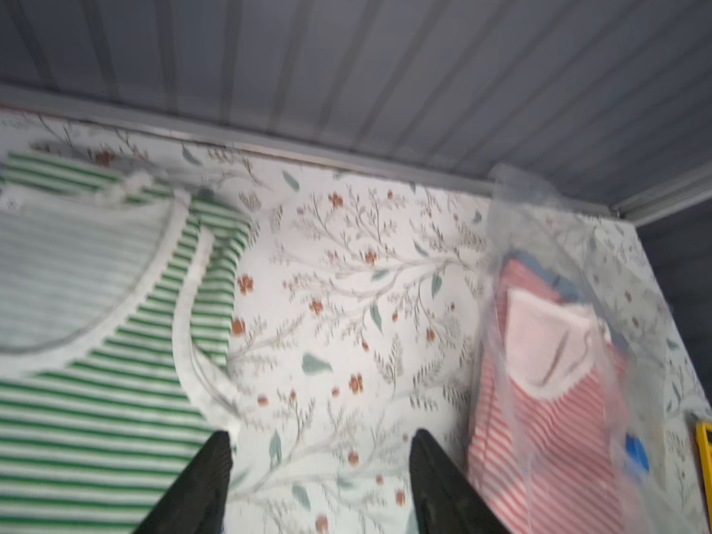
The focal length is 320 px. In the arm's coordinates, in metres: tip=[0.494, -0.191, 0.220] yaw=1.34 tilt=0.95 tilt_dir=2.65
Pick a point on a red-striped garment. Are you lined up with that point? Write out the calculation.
Red-striped garment: pixel (573, 513)
Spot straight below the gripper: (239, 432)
Error right in the picture: about 0.328 m
Error up in the picture: about -0.070 m
Picture right, in the arm's axes = (cos(yaw), sin(yaw)) = (cos(1.34), sin(1.34)) = (0.229, 0.973)
Picture up, in the arm's axes = (-sin(yaw), cos(yaw)) = (-0.973, 0.229)
Move = error right * picture right + error up * picture up = 0.328 * (0.229, 0.973) + (-0.070) * (-0.973, 0.229) = (0.143, 0.303) m
New position = tip + move = (0.494, -0.191) + (0.143, 0.303) = (0.637, 0.112) m
Length of the move = sqrt(0.143^2 + 0.303^2) = 0.335 m
Lined up (within 0.02 m)? 0.335 >= 0.02, so no
